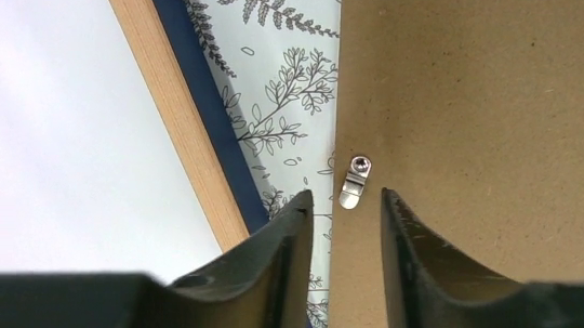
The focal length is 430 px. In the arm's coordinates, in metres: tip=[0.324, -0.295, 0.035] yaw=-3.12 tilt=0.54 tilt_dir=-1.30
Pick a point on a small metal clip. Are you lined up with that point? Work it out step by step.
Small metal clip: at (360, 165)
Where the gripper would land: (354, 178)
Error right in the image ≈ 0.002 m
Error up in the image ≈ 0.006 m
Image right, in the arm's axes = (cos(yaw), sin(yaw)) = (cos(-3.12), sin(-3.12)) = (-1.000, -0.022)
Image up, in the arm's axes = (-sin(yaw), cos(yaw)) = (0.022, -1.000)
Move = error right * image right + error up * image up = 0.002 * (-1.000, -0.022) + 0.006 * (0.022, -1.000) = (-0.002, -0.006) m
Target = tip + move = (0.324, -0.295) + (-0.002, -0.006) = (0.322, -0.301) m
Distance to move = sqrt((-0.002)^2 + (-0.006)^2) = 0.006 m
Lined up (within 0.02 m)? 0.006 < 0.02, so yes
